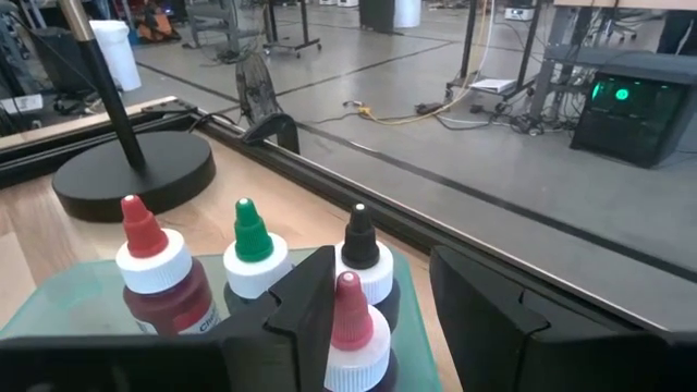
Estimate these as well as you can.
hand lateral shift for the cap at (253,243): 4.9 cm to the left
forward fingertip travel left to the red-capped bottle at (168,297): 3.1 cm
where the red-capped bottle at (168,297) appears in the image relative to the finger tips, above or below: Below
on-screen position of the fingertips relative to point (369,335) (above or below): Above
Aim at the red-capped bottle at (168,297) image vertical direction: Down
